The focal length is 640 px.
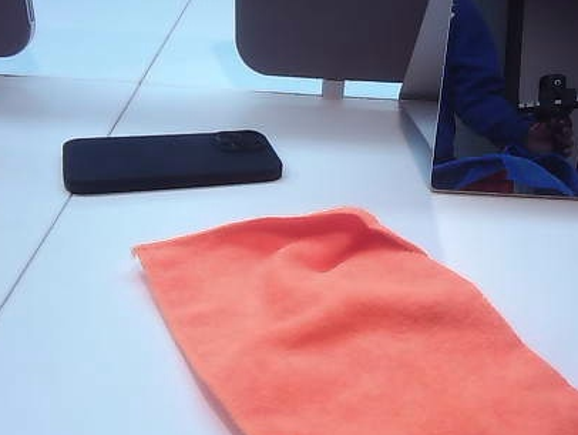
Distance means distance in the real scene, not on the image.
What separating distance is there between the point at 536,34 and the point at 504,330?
0.252 meters

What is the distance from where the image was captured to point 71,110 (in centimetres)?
61.4

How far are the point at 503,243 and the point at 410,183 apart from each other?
0.101 metres

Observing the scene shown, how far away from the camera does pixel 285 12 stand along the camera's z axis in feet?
2.106

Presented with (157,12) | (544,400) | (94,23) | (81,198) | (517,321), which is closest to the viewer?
(544,400)

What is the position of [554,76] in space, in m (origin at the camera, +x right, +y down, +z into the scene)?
(0.197, -0.104, 0.483)

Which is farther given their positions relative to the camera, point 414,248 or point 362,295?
point 414,248

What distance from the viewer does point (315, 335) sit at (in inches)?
12.46

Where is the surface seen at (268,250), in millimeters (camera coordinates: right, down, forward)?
(-13, 20, 396)

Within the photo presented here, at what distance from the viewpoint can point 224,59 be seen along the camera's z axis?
78.3cm

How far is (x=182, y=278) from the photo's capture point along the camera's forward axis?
1.223 ft

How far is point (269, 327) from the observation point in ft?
1.068

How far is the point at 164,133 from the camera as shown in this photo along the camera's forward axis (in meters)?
0.576

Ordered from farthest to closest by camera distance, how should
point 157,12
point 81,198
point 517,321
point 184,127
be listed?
point 157,12 → point 184,127 → point 81,198 → point 517,321

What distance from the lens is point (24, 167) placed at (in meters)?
0.503

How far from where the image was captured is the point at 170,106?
24.98 inches

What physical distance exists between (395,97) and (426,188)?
21.9 centimetres

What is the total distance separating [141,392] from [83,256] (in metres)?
0.130

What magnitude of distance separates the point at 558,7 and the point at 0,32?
51.0cm

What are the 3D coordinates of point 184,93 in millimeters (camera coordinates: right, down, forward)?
(-106, -125, 670)

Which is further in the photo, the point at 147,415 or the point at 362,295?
the point at 362,295

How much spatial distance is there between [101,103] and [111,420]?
1.352ft

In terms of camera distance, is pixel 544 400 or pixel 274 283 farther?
pixel 274 283
